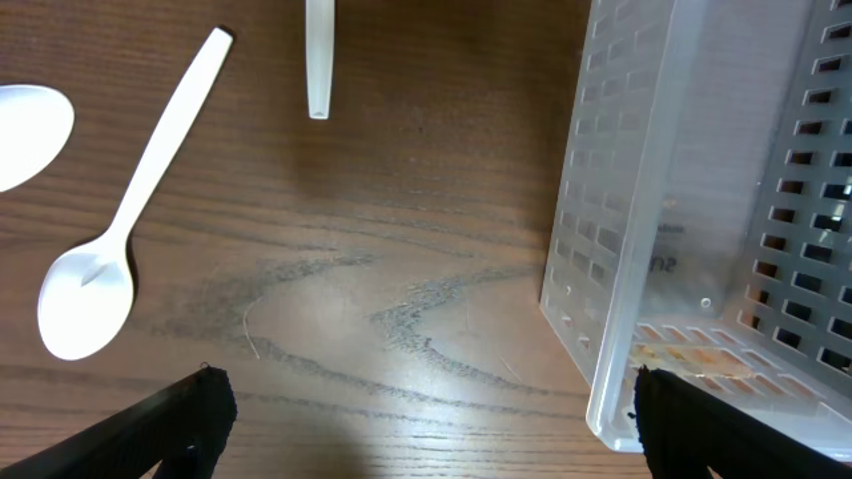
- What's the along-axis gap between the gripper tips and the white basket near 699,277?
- Around 12.1 cm forward.
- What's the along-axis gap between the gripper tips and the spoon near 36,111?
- Around 11.0 cm forward.
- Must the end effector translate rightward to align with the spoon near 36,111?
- no
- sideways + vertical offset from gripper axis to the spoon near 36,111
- The in-plane displacement from the gripper axis to the spoon near 36,111 amounts to 16.1 cm to the left and 4.2 cm up.
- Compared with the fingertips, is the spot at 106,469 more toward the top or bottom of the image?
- The spot at 106,469 is closer to the bottom edge than the fingertips.
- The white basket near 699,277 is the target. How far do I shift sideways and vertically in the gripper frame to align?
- Shift 14.0 cm to the right and 4.3 cm down.
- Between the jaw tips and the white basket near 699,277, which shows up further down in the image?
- In the image, the jaw tips appear further down.
